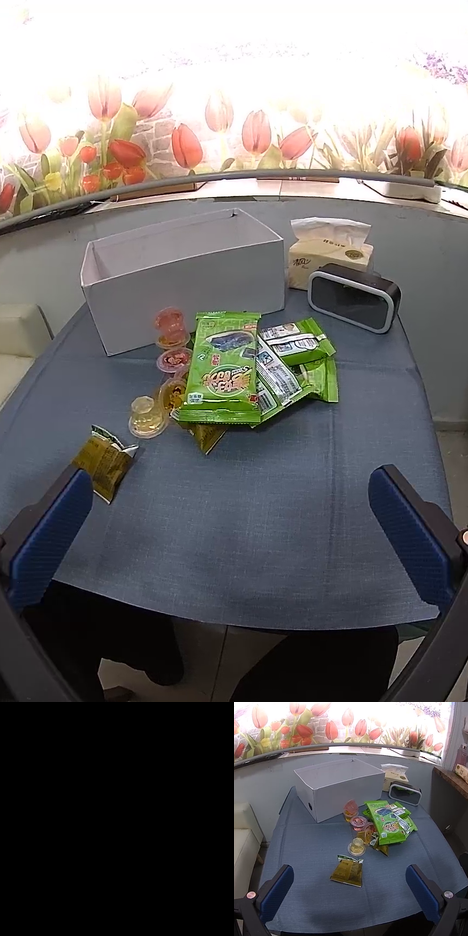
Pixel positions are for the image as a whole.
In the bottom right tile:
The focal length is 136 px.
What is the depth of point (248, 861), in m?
0.671
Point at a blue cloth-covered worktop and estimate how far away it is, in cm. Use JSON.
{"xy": [313, 845], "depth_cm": 35.8}
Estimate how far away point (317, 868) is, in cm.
31.0
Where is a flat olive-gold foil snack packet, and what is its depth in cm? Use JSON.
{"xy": [347, 871], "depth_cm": 29.1}
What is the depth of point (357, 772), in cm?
60.2
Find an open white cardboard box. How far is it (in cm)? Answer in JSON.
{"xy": [338, 790], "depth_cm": 39.6}
